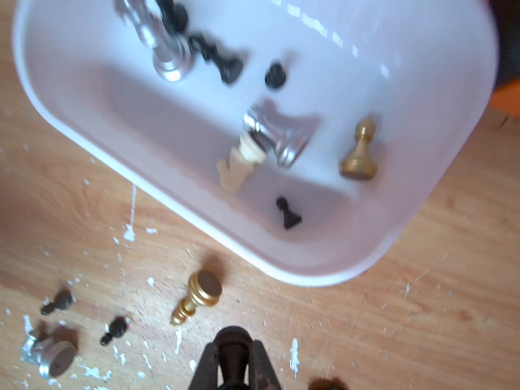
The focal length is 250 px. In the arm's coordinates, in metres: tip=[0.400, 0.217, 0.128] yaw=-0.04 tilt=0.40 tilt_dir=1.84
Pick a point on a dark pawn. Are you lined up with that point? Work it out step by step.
Dark pawn: at (232, 368)
Spot straight below the gripper: (235, 355)
Gap right in the image ≈ 0.000 m
Gap up in the image ≈ 0.002 m
Image right, in the arm's axes = (cos(yaw), sin(yaw)) = (cos(-0.04), sin(-0.04)) = (0.999, -0.040)
Image up, in the arm's axes = (-sin(yaw), cos(yaw)) = (0.040, 0.999)
Move = gap right · image right + gap up · image up = 0.000 · (0.999, -0.040) + 0.002 · (0.040, 0.999) = (0.000, 0.002) m
New position = tip + move = (0.400, 0.217) + (0.000, 0.002) = (0.400, 0.219) m
Distance to move = √(0.000² + 0.002²) = 0.002 m
Lined up (within 0.02 m)? 0.002 < 0.02, so yes
